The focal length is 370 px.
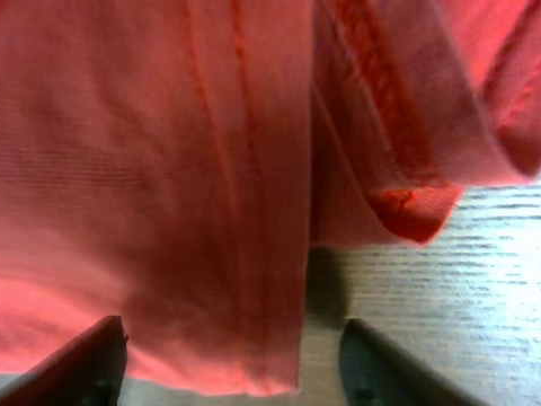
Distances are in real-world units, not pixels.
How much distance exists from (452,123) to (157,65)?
60 millimetres

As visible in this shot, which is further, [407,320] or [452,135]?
[407,320]

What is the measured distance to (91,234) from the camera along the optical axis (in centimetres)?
9.7

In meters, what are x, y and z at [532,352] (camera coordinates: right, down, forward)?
(0.064, 0.037, 0.097)

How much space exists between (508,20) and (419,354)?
0.082 meters

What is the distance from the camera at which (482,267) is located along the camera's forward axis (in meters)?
0.089

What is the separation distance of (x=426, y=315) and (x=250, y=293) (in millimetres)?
45

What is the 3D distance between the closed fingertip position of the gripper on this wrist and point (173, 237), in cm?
3.0

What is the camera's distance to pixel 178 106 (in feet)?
0.260

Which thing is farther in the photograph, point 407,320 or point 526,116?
point 407,320

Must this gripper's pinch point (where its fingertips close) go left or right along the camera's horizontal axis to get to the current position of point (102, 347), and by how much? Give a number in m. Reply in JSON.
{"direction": "left", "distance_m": 0.026}

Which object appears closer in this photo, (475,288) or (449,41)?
(449,41)

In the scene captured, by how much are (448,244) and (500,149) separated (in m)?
0.024

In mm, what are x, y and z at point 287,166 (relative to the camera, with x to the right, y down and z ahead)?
(4, -8, 81)

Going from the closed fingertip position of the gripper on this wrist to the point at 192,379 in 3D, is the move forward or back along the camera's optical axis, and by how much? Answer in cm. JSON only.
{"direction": "forward", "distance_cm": 2.5}

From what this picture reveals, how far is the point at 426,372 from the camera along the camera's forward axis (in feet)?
0.224

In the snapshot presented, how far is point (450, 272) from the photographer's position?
0.298 feet

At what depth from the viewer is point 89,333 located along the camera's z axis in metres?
0.077

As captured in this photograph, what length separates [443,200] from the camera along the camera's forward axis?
0.270ft

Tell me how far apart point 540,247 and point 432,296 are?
2.5 cm

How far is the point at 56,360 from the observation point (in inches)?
2.51

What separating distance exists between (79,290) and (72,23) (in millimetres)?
77

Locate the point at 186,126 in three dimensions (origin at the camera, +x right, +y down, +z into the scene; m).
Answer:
(-0.019, -0.017, 0.081)

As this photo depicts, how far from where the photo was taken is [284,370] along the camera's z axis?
0.110 metres

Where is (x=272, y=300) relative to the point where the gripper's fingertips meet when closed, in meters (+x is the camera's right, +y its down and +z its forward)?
(0.010, -0.009, 0.003)
